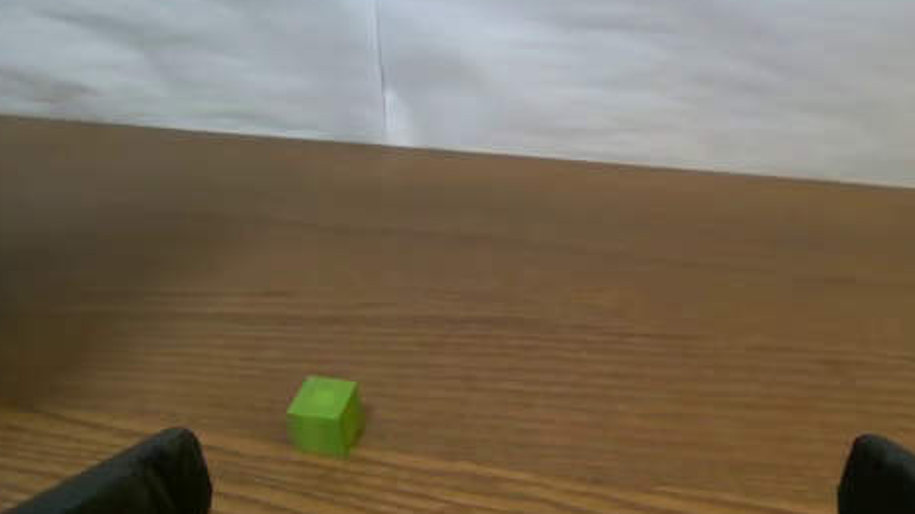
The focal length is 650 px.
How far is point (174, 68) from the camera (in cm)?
65.3
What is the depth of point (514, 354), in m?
0.385
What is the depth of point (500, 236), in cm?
50.5
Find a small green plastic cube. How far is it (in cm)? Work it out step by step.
Position in the image: (323, 412)
Opposite edges: (319, 451), (329, 379)
Size in pixels = sqrt((329 - 319)^2 + (451 - 379)^2) = 73 px
True size: about 3.5 cm
Distance = focal length * true size / size in pixels = 650 * 3.5 / 73 = 31.2 cm
